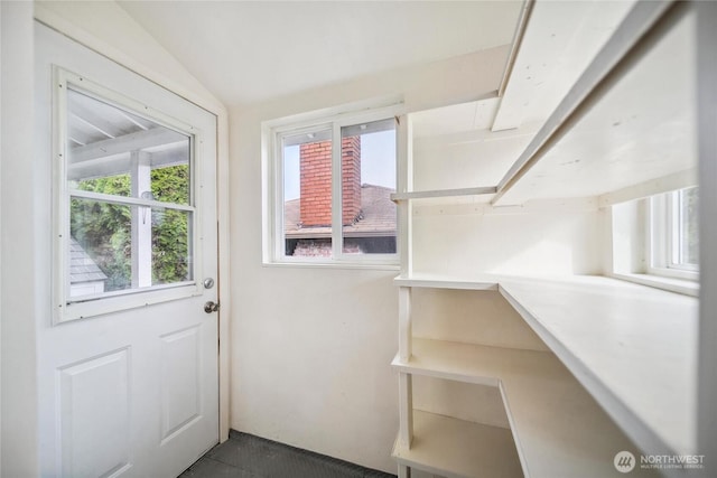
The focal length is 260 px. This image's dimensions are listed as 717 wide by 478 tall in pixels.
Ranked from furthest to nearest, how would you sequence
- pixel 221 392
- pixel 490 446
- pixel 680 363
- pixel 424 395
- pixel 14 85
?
pixel 221 392 → pixel 424 395 → pixel 490 446 → pixel 14 85 → pixel 680 363

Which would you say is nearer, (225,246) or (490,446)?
(490,446)

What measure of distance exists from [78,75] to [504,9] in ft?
5.79

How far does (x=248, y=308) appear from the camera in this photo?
5.46 ft

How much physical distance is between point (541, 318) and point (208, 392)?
1.86 meters

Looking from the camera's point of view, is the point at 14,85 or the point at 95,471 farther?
the point at 95,471

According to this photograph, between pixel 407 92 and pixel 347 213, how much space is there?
709mm

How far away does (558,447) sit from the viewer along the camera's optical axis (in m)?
0.60

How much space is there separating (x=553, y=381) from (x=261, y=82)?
6.49ft

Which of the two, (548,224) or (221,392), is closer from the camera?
(548,224)

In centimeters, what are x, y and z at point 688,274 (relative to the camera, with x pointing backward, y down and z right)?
(-75, 11, 97)

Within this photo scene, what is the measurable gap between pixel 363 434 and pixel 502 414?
72cm

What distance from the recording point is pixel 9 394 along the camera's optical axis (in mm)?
773

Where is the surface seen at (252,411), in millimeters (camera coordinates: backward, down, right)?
(-1646, 1114, -684)

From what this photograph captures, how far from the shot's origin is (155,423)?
1304 millimetres

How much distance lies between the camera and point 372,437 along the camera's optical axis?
53.6 inches

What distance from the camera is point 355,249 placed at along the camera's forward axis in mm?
1521

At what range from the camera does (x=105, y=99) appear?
115 centimetres

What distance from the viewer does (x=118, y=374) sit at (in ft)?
3.85

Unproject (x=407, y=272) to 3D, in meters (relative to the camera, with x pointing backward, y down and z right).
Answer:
(-1.04, 0.14, 0.20)

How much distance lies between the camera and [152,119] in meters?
1.33

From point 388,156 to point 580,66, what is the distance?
2.97 ft

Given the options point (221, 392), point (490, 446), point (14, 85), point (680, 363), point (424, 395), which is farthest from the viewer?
point (221, 392)
